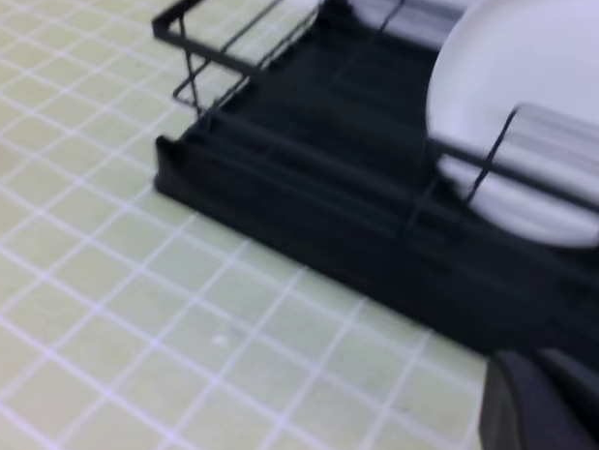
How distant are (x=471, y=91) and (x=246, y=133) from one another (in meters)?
0.175

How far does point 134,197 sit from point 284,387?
0.601 ft

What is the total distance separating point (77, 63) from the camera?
1.715ft

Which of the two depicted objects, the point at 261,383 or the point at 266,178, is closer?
the point at 261,383

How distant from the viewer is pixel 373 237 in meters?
0.419

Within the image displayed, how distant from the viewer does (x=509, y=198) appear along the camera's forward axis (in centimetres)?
43.8

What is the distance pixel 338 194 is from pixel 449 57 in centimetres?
12.1

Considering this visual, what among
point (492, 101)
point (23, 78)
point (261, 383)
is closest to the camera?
point (261, 383)

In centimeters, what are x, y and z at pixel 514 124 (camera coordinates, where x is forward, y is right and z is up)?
(41.6, 14.9, 7.0)

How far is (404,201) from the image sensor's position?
1.446ft

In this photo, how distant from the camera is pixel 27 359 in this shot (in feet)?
1.147

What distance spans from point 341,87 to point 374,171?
0.334 feet

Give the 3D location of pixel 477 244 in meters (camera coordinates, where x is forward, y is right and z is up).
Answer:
(0.420, 0.126, -0.014)

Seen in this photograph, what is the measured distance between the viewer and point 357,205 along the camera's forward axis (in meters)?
0.436

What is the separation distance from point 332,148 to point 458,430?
9.11 inches

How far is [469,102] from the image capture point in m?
0.417

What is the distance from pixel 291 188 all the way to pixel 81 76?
0.220 meters

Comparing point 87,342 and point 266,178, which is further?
point 266,178

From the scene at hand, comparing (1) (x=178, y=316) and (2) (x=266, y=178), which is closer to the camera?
(1) (x=178, y=316)

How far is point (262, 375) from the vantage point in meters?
0.358

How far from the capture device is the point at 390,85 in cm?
52.4

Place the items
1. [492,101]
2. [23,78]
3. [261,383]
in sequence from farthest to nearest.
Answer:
[23,78] > [492,101] > [261,383]

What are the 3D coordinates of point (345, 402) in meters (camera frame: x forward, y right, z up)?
(0.352, 0.028, -0.106)
